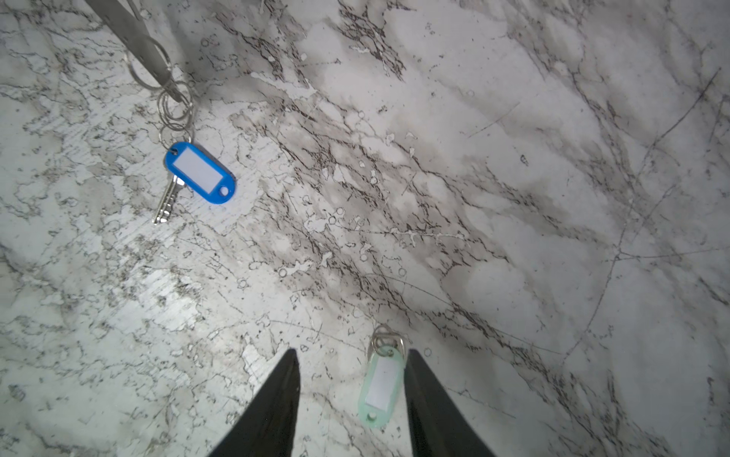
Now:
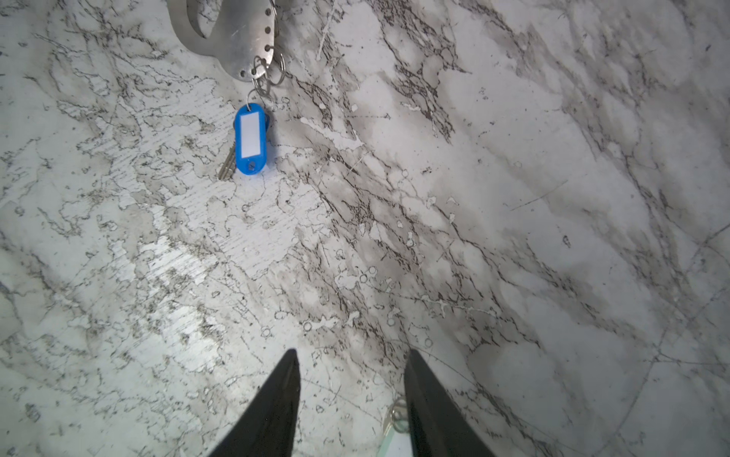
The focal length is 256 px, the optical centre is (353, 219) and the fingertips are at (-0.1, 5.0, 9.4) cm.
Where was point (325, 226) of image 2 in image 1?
[288, 175]
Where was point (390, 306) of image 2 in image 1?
[361, 243]
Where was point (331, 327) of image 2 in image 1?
[306, 270]
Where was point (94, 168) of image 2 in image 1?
[45, 147]
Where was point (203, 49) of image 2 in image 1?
[141, 16]
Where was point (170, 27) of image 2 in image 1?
out of view
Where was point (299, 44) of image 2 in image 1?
[240, 0]
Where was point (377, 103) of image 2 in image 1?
[326, 49]
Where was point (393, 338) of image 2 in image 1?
[367, 272]
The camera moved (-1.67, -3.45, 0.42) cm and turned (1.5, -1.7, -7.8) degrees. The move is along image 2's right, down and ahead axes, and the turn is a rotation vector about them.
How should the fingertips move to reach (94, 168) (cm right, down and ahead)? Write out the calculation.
Match in image 1: (45, 147)
Lens distortion: small
With the camera's turn undone = (45, 147) rotated by (-1.5, 1.7, 7.8) degrees = (77, 118)
Disparity in y = 118 − 168 = -50 px
Pixels from centre = 118 − 219 = -101 px
Depth = (focal length × move down − pixels from centre × move ahead) / disparity = (256 × (-3.45) − (-101) × 0.42) / (-50) = (-883.2 − (-42.42)) / (-50) = -840.78 / (-50) = 16.8 cm
Right of the camera ≈ -17.1 cm
Down from the camera ≈ -3.1 cm
From the fingertips = (right, down, depth) − fingertips = (-17.1, -3.1, 16.8) − (-0.1, 5.0, 9.4) = (-17.0, -8.1, 7.4) cm
Is that point where the fingertips would close? no
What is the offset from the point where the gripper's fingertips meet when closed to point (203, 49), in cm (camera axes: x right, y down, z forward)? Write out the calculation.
Match in image 1: (141, 16)
Lens distortion: small
With the camera's turn undone = (141, 16) rotated by (-1.5, 1.7, 7.8) degrees = (185, 6)
Disparity in y = 6 − 49 = -43 px
Pixels from centre = 6 − 219 = -213 px
Depth = (focal length × move down − pixels from centre × move ahead) / disparity = (256 × (-3.45) − (-213) × 0.42) / (-43) = (-883.2 − (-89.46)) / (-43) = -793.74 / (-43) = 18.5 cm
Right of the camera ≈ -10.9 cm
Down from the camera ≈ -11.5 cm
From the fingertips = (right, down, depth) − fingertips = (-10.9, -11.5, 18.5) − (-0.1, 5.0, 9.4) = (-10.8, -16.5, 9.1) cm
Is that point where the fingertips would close? no
